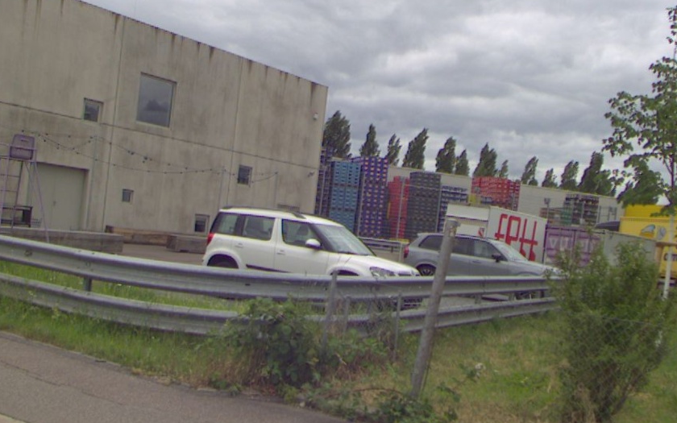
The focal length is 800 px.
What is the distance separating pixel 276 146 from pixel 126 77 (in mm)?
8176

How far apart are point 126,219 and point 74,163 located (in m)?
2.83

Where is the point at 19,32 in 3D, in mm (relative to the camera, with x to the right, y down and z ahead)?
(-9771, -5273, 24059)

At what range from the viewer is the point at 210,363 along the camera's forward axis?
690 centimetres

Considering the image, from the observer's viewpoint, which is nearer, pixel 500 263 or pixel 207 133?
pixel 500 263

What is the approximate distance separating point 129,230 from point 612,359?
23127 mm

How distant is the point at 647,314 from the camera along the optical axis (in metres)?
6.82

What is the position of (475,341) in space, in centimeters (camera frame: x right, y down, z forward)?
(206, 191, 1217)

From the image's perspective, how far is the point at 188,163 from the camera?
30.0 m

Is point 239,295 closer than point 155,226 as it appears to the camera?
Yes

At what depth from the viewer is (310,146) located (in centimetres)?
3582

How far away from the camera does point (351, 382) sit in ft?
27.4

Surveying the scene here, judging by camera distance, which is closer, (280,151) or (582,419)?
(582,419)

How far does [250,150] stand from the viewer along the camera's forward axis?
3270 centimetres

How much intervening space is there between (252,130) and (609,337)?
26.6 metres

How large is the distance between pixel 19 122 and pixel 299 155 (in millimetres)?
13696

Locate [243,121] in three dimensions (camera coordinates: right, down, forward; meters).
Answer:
(-3.89, -3.52, 32.29)

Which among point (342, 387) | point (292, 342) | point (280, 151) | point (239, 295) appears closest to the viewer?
point (292, 342)

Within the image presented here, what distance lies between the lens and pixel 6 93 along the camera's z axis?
23.8 meters

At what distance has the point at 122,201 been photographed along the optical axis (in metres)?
27.6

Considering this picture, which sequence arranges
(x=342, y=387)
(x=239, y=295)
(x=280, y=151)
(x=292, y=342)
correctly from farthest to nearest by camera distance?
1. (x=280, y=151)
2. (x=239, y=295)
3. (x=342, y=387)
4. (x=292, y=342)

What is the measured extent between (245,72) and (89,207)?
12.0 meters

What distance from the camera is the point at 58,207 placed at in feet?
84.8
